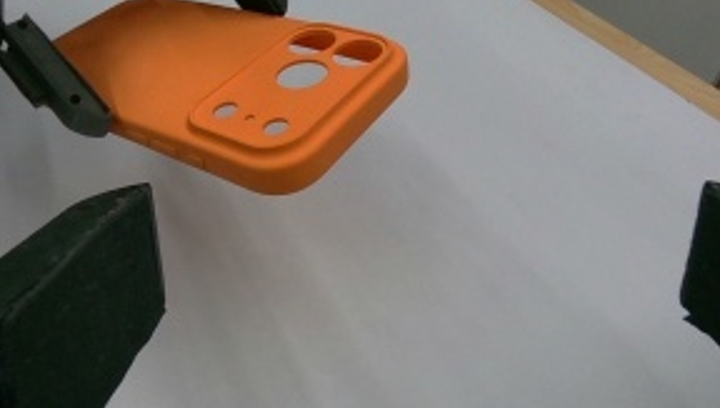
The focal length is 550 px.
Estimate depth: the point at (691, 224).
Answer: 0.313 m or so.
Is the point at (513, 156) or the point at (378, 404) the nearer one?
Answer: The nearer one is the point at (378, 404).
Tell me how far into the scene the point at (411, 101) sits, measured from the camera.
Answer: 0.370 m, roughly.
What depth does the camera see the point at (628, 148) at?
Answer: 0.362 m or so.
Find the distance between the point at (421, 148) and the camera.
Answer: Roughly 0.333 m.
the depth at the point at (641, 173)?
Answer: About 0.343 m from the camera.
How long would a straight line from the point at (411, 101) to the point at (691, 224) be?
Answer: Estimated: 0.187 m.
